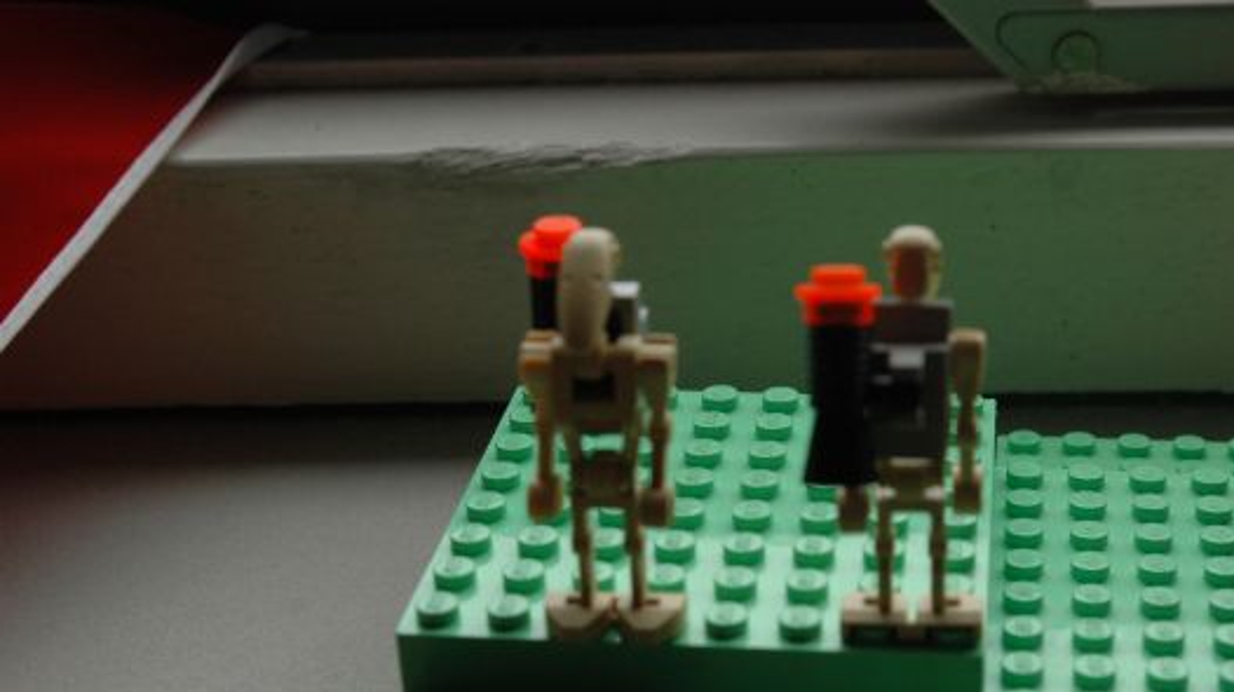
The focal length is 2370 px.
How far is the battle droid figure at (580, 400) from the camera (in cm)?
25.2
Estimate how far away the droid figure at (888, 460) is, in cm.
24.4
